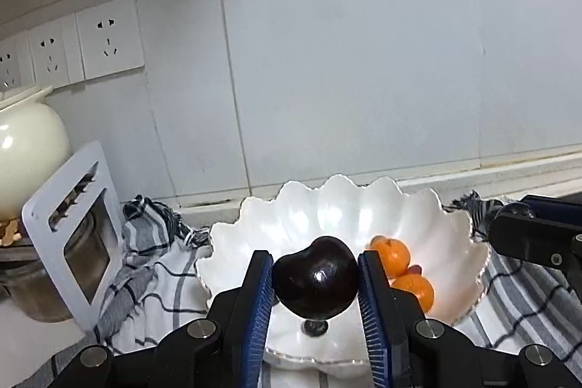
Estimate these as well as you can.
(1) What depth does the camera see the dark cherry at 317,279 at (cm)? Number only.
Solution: 11.1
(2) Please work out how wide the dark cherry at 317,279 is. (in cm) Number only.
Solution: 2.8
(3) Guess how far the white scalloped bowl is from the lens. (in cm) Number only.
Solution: 46.6
